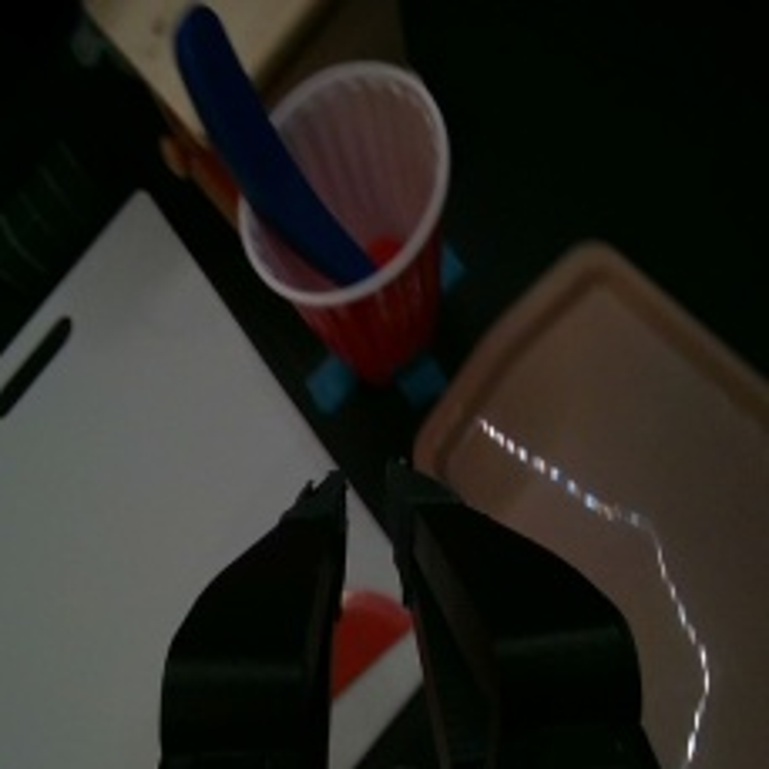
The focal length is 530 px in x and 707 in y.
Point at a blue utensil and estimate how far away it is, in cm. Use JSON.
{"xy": [226, 102], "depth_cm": 21.2}
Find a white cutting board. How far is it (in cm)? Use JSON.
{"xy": [58, 545], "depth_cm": 35.7}
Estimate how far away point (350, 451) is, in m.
0.31
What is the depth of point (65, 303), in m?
0.43
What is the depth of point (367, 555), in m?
0.29
